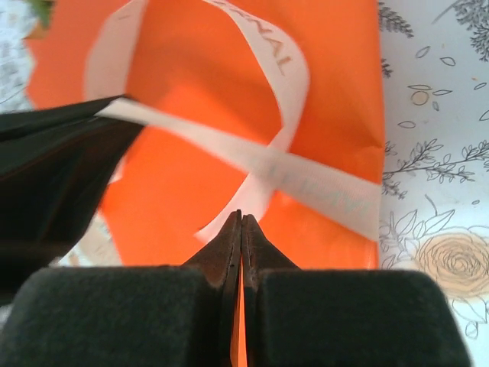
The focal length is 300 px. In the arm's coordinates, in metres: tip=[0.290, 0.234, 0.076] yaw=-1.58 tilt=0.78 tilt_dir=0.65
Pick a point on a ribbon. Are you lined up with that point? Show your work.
Ribbon: pixel (306, 180)
Going straight down, the gripper lands at: (269, 203)
Offset right in the image ≈ 0.027 m
Offset up in the image ≈ 0.022 m
Image right, in the arm's axes = (cos(yaw), sin(yaw)) = (cos(-1.58), sin(-1.58)) = (-0.009, -1.000)
Image up, in the arm's axes = (-sin(yaw), cos(yaw)) = (1.000, -0.009)
Move = offset right × image right + offset up × image up = 0.027 × (-0.009, -1.000) + 0.022 × (1.000, -0.009) = (0.022, -0.027) m
Target = tip + move = (0.290, 0.234) + (0.022, -0.027) = (0.312, 0.207) m
Distance to move = √(0.022² + (-0.027)²) = 0.035 m
Lined up (within 0.02 m)? 0.035 ≥ 0.02, so no
